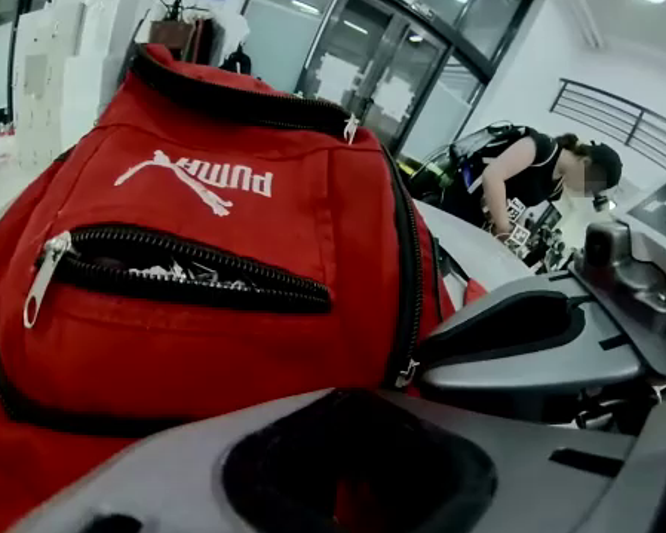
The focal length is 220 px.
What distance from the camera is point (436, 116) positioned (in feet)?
9.433

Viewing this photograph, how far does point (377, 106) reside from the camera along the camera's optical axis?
2668 mm

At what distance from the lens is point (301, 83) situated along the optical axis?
2323 millimetres

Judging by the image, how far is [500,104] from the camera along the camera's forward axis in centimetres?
247.0

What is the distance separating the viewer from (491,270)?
42.9 centimetres

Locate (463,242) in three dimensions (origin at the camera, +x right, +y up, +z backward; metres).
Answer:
(0.314, 0.060, -0.490)

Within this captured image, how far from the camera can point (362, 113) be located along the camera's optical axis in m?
2.708

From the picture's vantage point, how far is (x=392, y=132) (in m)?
2.952

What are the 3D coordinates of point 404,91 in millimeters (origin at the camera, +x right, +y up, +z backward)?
(939, 2437, -2573)

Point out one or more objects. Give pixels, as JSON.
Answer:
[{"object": "long black side zipper", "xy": [410, 257]}, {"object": "red fabric", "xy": [350, 495]}]

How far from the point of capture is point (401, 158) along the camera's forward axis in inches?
128.60
